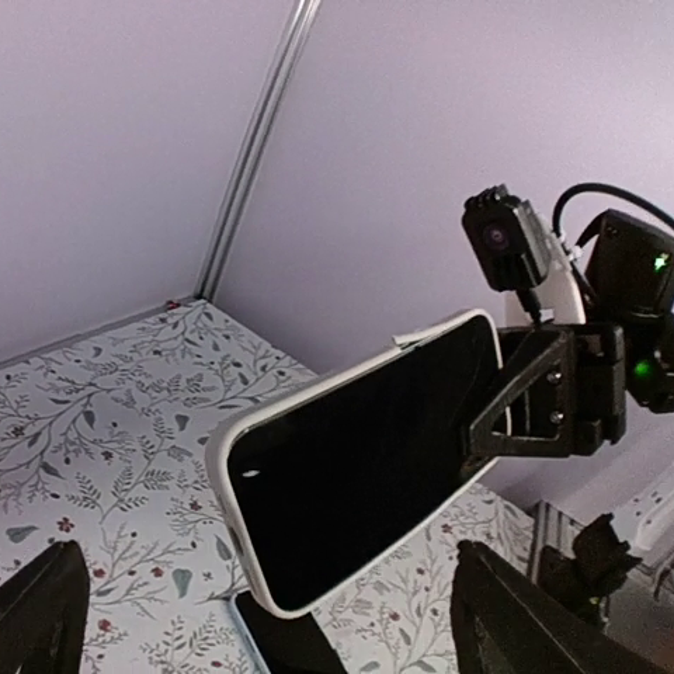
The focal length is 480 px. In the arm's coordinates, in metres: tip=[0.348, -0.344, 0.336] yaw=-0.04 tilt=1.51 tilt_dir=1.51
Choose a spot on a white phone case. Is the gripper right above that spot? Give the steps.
White phone case: pixel (219, 445)
Where the gripper would land: below the image
Error right in the image ≈ -0.012 m
Error up in the image ≈ 0.045 m
Image right, in the arm's axes = (cos(yaw), sin(yaw)) = (cos(-0.04), sin(-0.04)) = (0.999, -0.040)
Image up, in the arm's axes = (-sin(yaw), cos(yaw)) = (0.040, 0.999)
Move = error right * image right + error up * image up = -0.012 * (0.999, -0.040) + 0.045 * (0.040, 0.999) = (-0.010, 0.045) m
Goal = tip + move = (0.348, -0.344) + (-0.010, 0.045) = (0.338, -0.299) m
Distance to move = sqrt((-0.010)^2 + 0.045^2) = 0.046 m
Lined up (within 0.02 m)? 0.046 >= 0.02, so no
